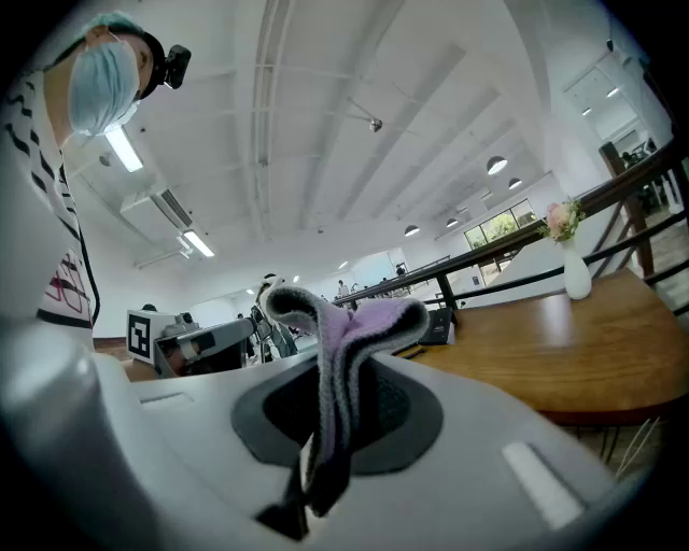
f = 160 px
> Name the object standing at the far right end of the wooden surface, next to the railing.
It is a white vase with flowers in it.
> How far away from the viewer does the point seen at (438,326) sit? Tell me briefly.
Roughly 0.75 metres from the viewpoint.
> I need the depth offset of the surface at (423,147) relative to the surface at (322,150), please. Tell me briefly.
It's 0.53 metres farther away.
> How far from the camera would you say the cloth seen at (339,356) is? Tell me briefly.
The cloth seen at (339,356) sits about 0.08 metres away.
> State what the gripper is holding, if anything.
A folded purple and grey cloth
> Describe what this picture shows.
A fisheye view from a gripper holding a folded purple and grey cloth in a large white-ceilinged room, with a masked person on the left and a wooden table on the right.
